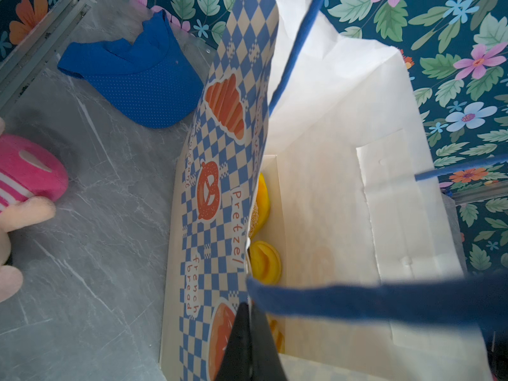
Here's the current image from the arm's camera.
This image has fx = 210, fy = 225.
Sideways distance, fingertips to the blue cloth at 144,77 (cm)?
Left: 16.9 cm.
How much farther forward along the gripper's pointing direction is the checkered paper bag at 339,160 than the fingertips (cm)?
Approximately 14.6 cm.
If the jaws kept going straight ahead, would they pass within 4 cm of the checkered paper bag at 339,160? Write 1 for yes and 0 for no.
0
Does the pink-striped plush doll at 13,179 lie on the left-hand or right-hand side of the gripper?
Left.
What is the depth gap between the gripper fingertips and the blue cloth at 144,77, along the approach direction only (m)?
Approximately 0.321 m.
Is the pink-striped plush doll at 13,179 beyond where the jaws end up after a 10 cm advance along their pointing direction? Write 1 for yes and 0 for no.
1
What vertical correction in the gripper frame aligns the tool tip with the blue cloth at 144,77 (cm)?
Up: 8.9 cm.
